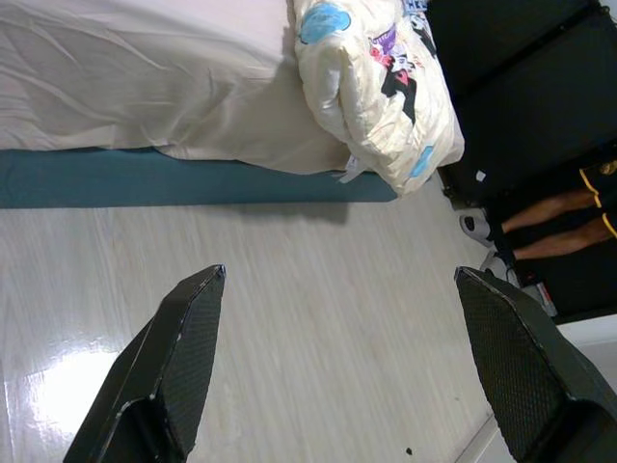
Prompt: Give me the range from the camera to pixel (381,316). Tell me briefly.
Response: Roughly 1270 millimeters from the viewpoint.

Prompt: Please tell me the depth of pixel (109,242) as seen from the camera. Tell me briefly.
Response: It's about 764 millimeters away.

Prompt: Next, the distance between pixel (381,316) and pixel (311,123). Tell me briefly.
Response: Best guess: 777 millimeters.

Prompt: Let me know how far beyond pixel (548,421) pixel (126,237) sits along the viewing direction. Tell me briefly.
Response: 720 millimeters more distance.

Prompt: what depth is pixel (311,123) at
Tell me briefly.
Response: Approximately 707 millimeters.

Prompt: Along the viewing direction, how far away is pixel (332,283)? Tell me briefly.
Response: The depth is 1170 millimeters.

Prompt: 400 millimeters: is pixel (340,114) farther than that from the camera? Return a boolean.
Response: True

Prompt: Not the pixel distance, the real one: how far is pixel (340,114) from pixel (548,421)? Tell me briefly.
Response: Around 624 millimeters, point to point.

